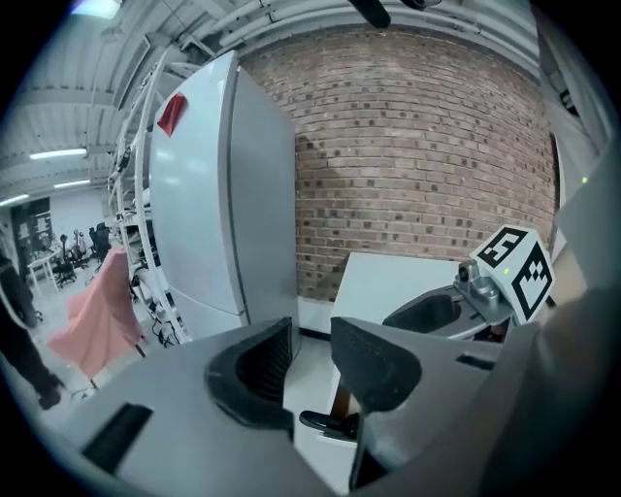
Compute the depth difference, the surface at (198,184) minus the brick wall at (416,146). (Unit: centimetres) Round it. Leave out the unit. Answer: -27
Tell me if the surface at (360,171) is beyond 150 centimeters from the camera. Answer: No.
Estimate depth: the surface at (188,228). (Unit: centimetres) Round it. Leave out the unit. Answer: 38
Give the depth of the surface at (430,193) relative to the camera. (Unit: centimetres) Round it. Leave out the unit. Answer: 65
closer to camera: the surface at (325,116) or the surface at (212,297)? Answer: surface at (212,297)
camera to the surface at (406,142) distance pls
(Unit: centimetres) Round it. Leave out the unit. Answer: 62
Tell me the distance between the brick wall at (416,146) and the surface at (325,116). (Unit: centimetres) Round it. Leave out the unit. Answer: 55
